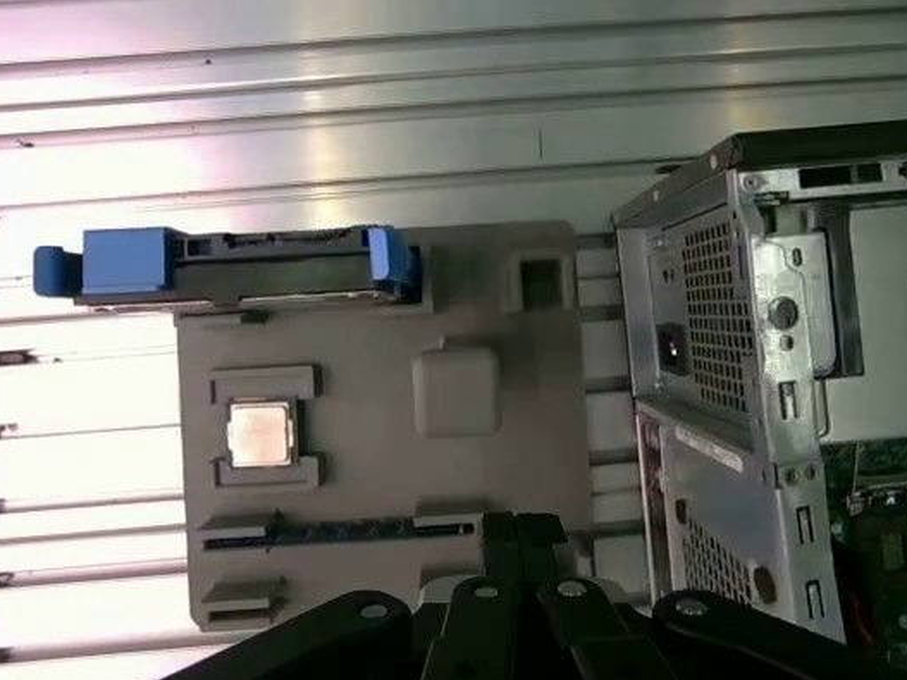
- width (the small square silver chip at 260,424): 3.4 cm
